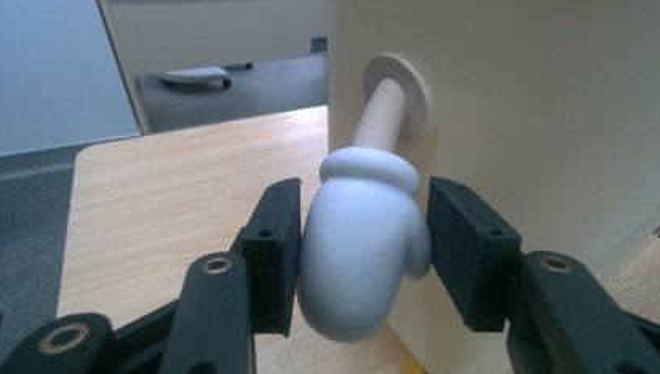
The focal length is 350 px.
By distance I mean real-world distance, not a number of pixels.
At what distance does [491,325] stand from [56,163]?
5.459 ft

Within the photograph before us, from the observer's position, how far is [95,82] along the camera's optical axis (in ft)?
4.10

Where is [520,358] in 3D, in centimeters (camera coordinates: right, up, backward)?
(3.7, -3.4, -6.7)

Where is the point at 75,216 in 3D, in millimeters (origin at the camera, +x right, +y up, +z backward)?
(-262, -31, -356)

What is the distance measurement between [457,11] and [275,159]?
35.8 centimetres

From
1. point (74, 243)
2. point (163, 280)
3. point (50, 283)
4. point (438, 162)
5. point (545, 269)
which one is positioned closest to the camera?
point (545, 269)

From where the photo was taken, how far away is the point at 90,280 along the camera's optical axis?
298mm

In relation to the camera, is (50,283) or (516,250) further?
(50,283)

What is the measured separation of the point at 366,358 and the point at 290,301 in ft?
0.69

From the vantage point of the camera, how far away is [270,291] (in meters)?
0.07

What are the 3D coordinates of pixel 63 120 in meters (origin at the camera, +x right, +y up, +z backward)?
(-0.983, 0.245, -1.268)

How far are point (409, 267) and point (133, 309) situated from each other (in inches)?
10.56

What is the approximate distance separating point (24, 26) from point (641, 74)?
4.932 ft

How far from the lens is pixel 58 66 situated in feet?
3.84

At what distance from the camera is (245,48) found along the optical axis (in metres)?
1.44

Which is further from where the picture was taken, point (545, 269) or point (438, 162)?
point (438, 162)

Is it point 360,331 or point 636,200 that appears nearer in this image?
point 360,331

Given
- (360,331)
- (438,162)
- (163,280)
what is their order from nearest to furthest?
(360,331) → (438,162) → (163,280)

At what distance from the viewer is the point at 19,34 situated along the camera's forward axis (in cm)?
108.1

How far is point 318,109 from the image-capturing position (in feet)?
1.91

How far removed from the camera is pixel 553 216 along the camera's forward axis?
11.0 centimetres

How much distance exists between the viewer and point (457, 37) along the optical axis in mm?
127

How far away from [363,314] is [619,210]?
0.10 m
